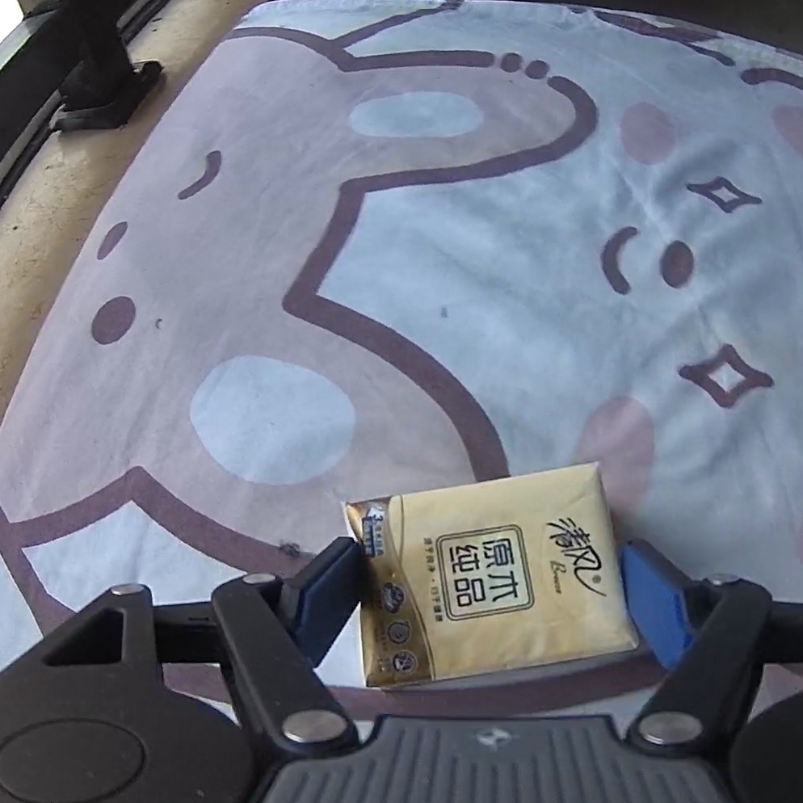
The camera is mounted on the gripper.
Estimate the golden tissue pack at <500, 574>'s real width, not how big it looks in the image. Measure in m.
Something like 0.061 metres.

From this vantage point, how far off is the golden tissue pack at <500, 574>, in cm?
13.7 centimetres from the camera.

